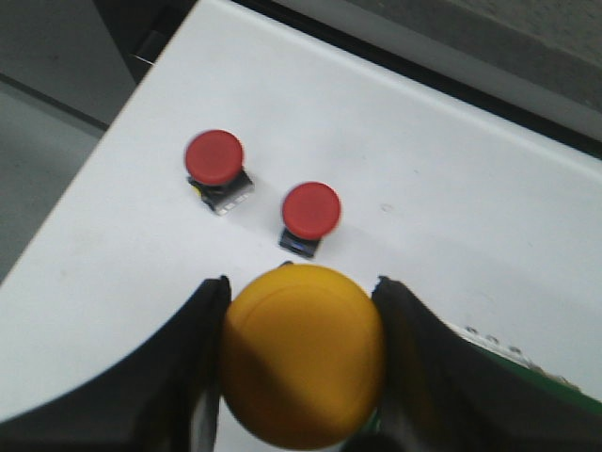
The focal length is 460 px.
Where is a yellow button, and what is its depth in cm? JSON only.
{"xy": [302, 355], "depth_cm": 10.3}
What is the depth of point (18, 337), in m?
0.329
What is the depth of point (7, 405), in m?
0.317
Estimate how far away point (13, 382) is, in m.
0.321
